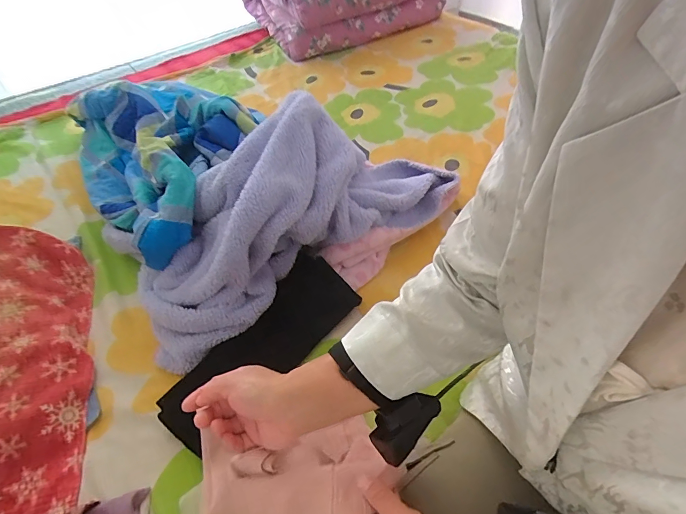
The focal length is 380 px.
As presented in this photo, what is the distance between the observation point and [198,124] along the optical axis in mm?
813

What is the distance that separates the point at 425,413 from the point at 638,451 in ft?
0.54

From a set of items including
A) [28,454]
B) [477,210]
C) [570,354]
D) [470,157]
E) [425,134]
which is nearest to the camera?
[570,354]

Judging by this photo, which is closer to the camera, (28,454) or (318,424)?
(318,424)

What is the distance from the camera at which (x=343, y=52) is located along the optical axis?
1.34 meters

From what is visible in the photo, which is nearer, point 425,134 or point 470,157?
point 470,157

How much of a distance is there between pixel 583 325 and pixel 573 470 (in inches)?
4.94

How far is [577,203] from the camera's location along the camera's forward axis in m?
0.20

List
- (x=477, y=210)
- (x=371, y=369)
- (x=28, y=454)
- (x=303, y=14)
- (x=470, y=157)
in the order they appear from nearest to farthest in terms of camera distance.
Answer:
(x=477, y=210)
(x=371, y=369)
(x=28, y=454)
(x=470, y=157)
(x=303, y=14)

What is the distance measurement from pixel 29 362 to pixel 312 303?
1.494 ft

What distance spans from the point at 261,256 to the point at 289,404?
0.30m

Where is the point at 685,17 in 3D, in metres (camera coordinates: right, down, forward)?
(0.137, -0.096, 0.151)

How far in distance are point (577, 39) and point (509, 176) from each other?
8.6cm

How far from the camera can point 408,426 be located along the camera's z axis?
1.097 feet

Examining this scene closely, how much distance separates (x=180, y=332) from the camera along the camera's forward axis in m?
0.62

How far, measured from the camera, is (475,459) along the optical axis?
409mm

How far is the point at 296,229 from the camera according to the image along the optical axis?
621 mm

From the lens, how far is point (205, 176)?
0.63m

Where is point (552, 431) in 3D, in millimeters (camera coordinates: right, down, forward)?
(144, 120, 258)

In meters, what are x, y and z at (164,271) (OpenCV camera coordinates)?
(-0.301, 0.024, 0.634)

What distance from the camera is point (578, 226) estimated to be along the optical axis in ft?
0.66

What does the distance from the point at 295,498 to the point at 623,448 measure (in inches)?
10.72

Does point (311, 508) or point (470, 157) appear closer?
point (311, 508)
